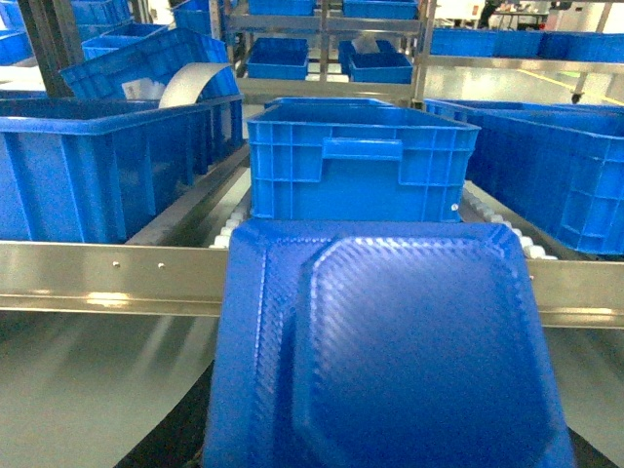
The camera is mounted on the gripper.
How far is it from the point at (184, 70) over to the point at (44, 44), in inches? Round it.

19

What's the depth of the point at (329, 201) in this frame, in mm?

552

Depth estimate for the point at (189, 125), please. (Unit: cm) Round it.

76

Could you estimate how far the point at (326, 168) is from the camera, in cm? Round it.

53

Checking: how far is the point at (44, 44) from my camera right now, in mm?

1022

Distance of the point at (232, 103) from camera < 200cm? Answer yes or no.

yes

